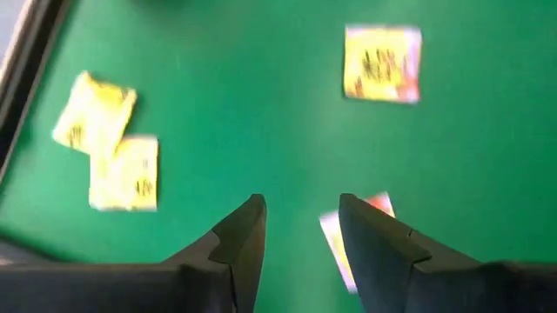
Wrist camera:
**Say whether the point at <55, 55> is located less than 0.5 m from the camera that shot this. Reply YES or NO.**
YES

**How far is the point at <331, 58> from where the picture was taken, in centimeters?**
Estimated at 31.5 cm.

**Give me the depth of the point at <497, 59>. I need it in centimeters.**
Estimated at 30.5 cm.

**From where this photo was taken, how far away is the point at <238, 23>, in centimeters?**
Roughly 32.0 cm.

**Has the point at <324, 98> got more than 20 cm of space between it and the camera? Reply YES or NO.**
YES

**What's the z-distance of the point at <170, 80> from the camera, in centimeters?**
Estimated at 32.5 cm.

